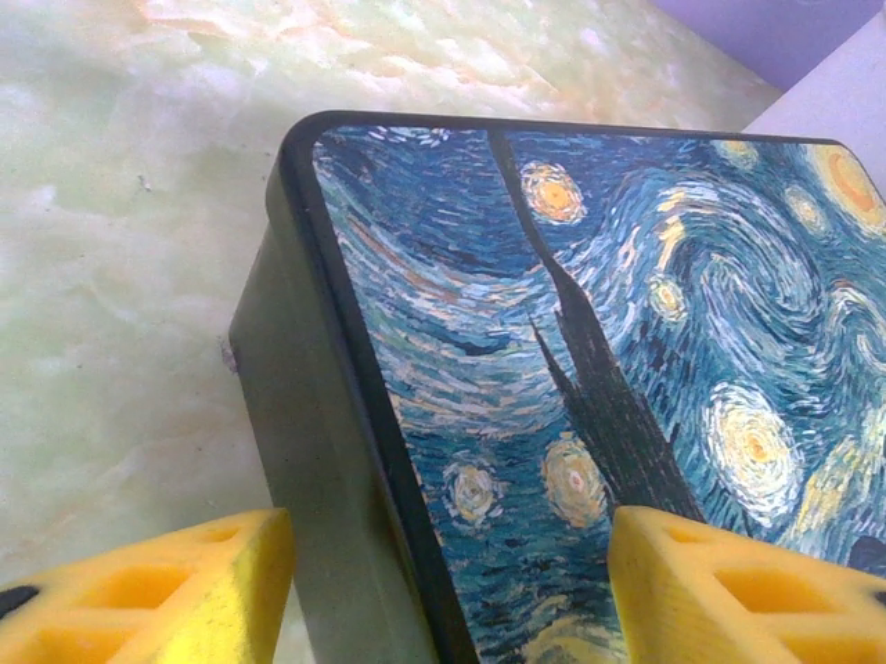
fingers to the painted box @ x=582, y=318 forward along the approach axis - 31 millimetres.
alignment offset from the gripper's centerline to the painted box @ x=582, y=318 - 27 millimetres right, 20 millimetres up.
